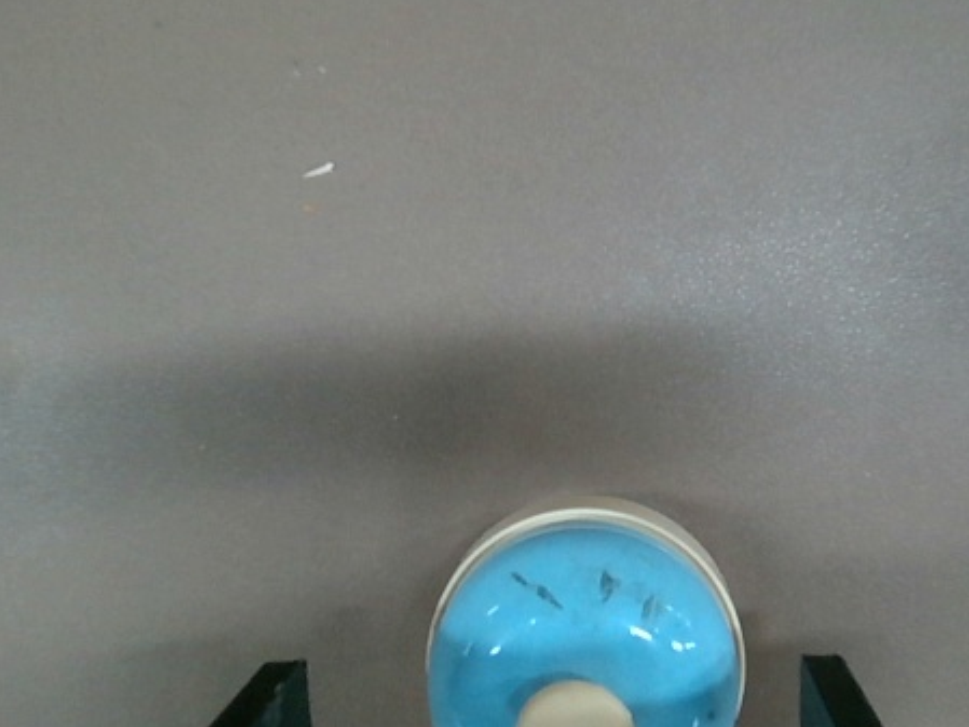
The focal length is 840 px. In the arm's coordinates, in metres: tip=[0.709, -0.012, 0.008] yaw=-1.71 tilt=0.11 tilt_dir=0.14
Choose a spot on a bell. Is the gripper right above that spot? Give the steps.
Bell: pixel (585, 671)
Spot straight below the gripper: (554, 674)
Offset right in the picture ≈ 0.007 m
Offset up in the picture ≈ 0.009 m
Picture right, in the arm's axes = (cos(yaw), sin(yaw)) = (cos(-1.71), sin(-1.71)) = (-0.139, -0.990)
Picture up, in the arm's axes = (-sin(yaw), cos(yaw)) = (0.990, -0.139)
Move = offset right × picture right + offset up × picture up = 0.007 × (-0.139, -0.990) + 0.009 × (0.990, -0.139) = (0.008, -0.008) m
Goal = tip + move = (0.709, -0.012) + (0.008, -0.008) = (0.717, -0.020) m
Length of the move = √(0.008² + (-0.008)²) = 0.011 m
Lined up (within 0.02 m)? 0.011 < 0.02, so yes
